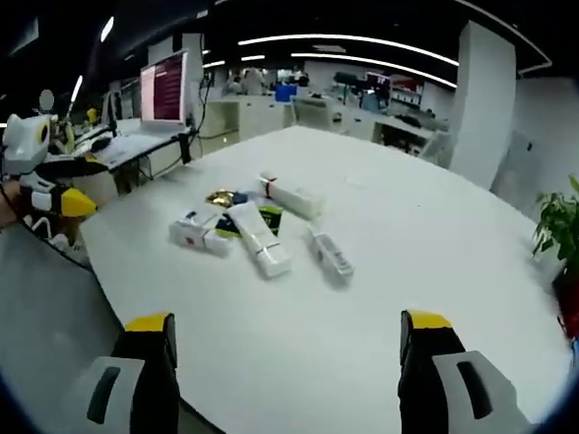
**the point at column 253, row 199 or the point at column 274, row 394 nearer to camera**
point at column 274, row 394

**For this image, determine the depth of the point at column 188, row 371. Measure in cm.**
16.9

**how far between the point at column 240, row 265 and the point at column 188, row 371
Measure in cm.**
17.9

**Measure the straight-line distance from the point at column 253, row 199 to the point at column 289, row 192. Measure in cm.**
8.7

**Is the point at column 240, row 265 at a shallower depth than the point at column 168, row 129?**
yep

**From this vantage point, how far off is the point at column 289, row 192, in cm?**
42.8

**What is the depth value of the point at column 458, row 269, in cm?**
31.2

